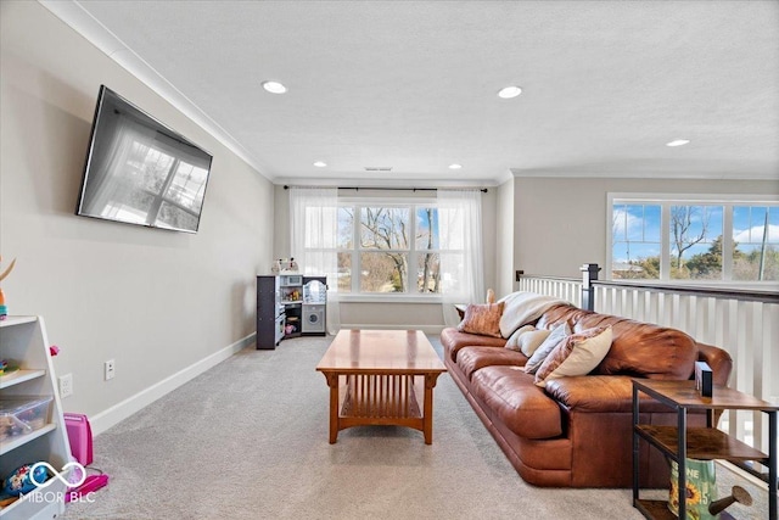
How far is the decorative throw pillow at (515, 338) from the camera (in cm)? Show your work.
Opposite edges: (528, 324), (510, 349)
Real span ≈ 26.8 cm
Span in pixels = √((528 − 510)² + (349 − 324)²) = 31 px
Focal length ≈ 360 px
Distance from the camera = focal length × real span ÷ span in pixels = 360 × 26.8 ÷ 31 = 311.2 cm
